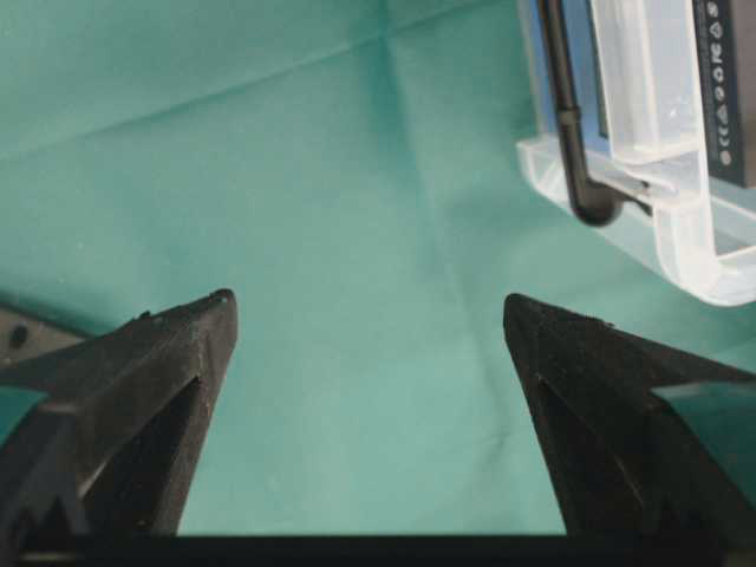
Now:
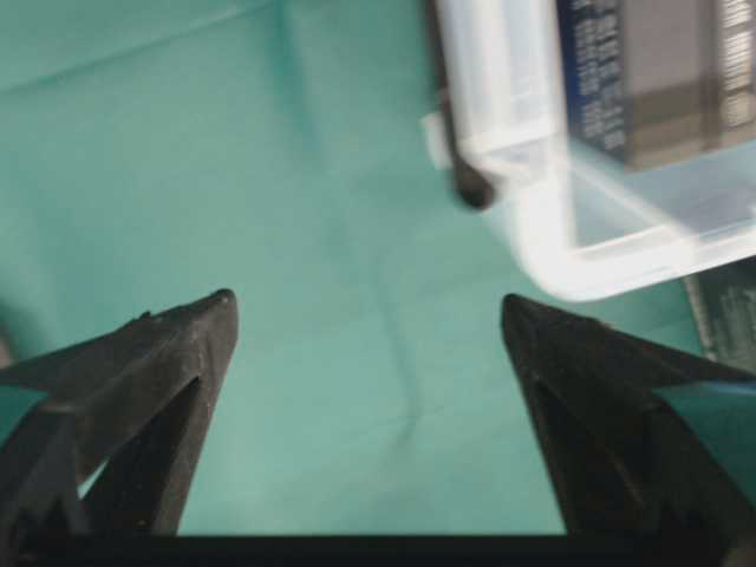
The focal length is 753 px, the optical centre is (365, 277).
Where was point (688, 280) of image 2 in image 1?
out of view
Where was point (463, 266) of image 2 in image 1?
[551, 286]
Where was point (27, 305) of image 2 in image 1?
hidden
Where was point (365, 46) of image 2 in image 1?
[461, 78]
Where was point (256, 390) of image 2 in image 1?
[353, 413]
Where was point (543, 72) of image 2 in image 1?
[691, 92]
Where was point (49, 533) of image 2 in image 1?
on the gripper
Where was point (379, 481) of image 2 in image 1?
[469, 501]
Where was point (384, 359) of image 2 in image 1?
[475, 379]
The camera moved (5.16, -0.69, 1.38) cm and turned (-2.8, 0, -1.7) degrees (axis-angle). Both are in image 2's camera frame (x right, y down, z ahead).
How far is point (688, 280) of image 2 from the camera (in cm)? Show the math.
Match in image 1: out of view, so can't triangulate
Depth by eye ≈ 43.6 cm
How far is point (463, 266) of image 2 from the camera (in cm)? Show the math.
Match in image 1: (551, 286)
Lens distortion: small
With the camera's turn undone = (551, 286) rotated by (2.8, 0, 1.7) degrees = (551, 255)
Parallax in x = 551 − 463 = 88 px
Pixels from centre = 551 − 365 = 186 px
Depth = (focal length × move right − pixels from centre × move ahead) ÷ parallax = (753 × 5.16 − 186 × 1.38) ÷ 88 = (3885.48 − 256.68) ÷ 88 = 3628.8 ÷ 88 = 41.2 cm
